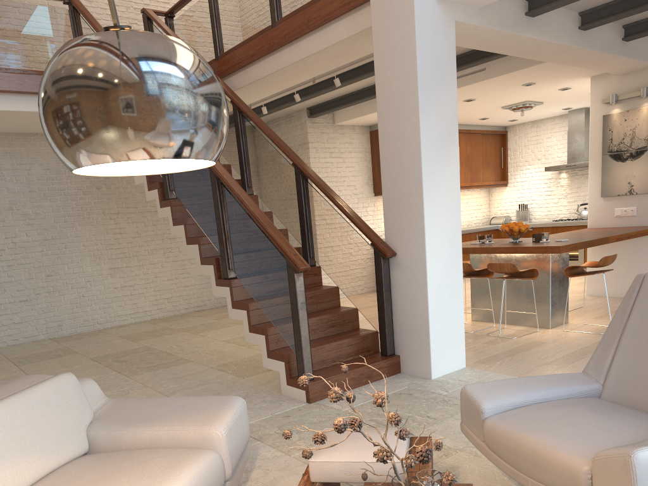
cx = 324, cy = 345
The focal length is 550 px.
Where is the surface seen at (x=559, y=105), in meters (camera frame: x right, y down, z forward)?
(3.85, -3.93, 9.02)

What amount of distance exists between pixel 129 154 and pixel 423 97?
3.70 metres

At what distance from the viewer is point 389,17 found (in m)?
4.11

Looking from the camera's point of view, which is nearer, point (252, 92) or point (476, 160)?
point (252, 92)

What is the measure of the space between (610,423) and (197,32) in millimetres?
6646

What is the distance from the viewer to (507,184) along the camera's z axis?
11238 millimetres

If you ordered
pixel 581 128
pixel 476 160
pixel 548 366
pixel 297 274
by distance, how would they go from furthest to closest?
pixel 476 160 → pixel 581 128 → pixel 548 366 → pixel 297 274

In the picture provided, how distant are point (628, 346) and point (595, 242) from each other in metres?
3.48

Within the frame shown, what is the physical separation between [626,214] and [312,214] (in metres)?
4.37

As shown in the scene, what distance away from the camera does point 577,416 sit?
2.42 metres

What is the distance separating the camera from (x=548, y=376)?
2756 millimetres

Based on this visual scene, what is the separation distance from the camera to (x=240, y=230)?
15.1ft

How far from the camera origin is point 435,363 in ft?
14.9

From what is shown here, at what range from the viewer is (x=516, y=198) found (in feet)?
36.6

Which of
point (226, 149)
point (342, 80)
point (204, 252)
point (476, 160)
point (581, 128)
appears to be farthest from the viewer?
point (476, 160)

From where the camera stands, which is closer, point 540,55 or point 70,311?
point 540,55

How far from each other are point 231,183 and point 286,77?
82.9 inches

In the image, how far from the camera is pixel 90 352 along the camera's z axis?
270 inches

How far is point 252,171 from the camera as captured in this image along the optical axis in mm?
5878

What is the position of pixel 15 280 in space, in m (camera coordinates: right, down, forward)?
(-4.32, -0.92, 7.73)

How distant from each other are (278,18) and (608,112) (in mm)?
4309

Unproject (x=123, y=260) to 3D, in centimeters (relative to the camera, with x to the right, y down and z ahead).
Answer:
(-313, -133, 862)

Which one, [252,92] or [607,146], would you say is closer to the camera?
[252,92]
